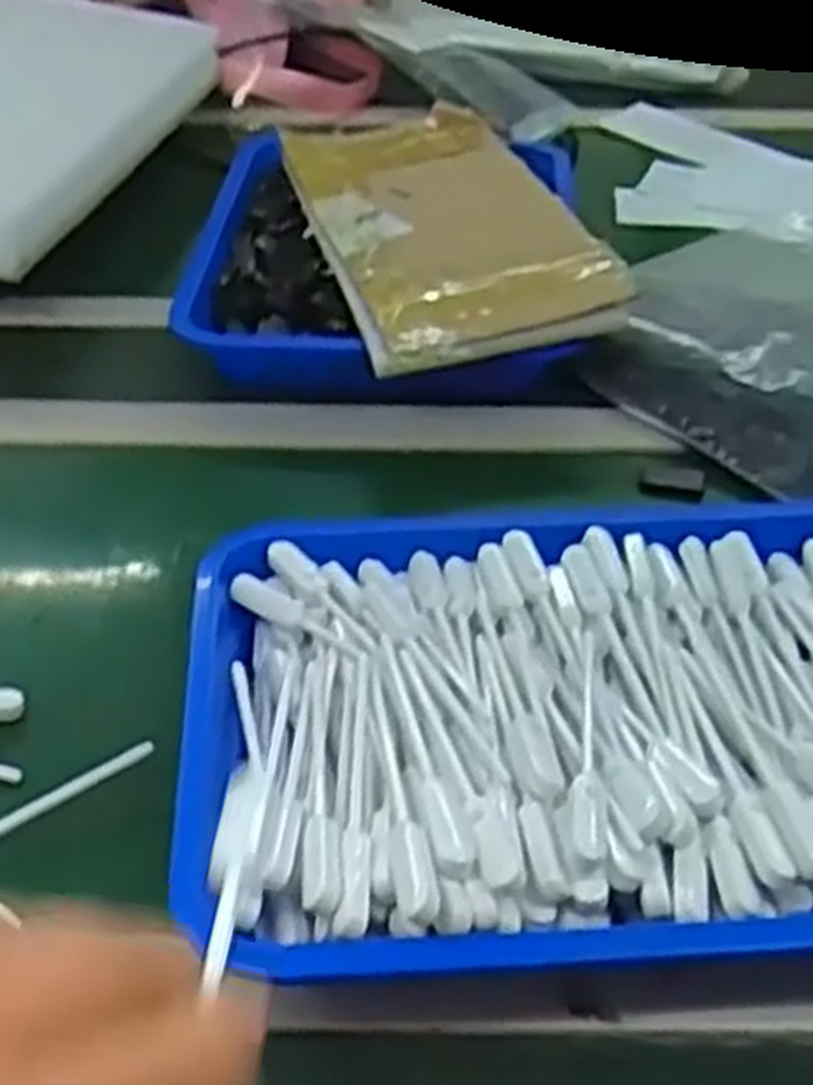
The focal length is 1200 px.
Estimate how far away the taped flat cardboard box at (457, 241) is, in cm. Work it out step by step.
Edge pixels: (355, 325), (629, 268)
Actual size ≈ 18.9 cm
Size in the image = √((629 - 355)² + (325 - 268)²) = 280 px
Distance from the camera = focal length · actual size / size in the image = 1200 · 18.9 / 280 = 81.0 cm
